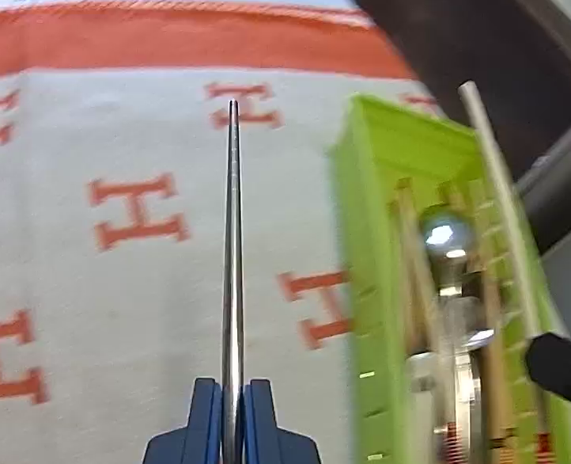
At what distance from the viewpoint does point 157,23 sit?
0.349 metres

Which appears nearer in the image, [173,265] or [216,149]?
[173,265]

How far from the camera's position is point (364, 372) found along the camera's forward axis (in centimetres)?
22.9

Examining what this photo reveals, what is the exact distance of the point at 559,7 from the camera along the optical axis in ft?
1.753

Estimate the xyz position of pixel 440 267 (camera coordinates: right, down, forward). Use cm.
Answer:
(9.2, 2.0, 27.9)

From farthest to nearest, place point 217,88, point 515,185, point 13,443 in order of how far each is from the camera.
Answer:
1. point 515,185
2. point 217,88
3. point 13,443

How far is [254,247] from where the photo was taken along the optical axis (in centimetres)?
26.2

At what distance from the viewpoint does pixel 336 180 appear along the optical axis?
1.028ft

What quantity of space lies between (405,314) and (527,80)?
0.542 meters

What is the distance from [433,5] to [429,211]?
24.10 inches

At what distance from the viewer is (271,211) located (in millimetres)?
280

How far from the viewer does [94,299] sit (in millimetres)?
213

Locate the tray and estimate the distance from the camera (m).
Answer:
(349, 256), 0.276 m

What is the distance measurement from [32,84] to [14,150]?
60 mm

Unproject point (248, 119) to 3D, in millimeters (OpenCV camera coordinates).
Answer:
(-24, -75, 318)

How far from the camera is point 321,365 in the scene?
236mm

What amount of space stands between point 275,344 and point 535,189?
0.570 metres

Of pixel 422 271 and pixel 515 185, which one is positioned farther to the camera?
pixel 515 185

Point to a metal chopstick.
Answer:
(232, 256)
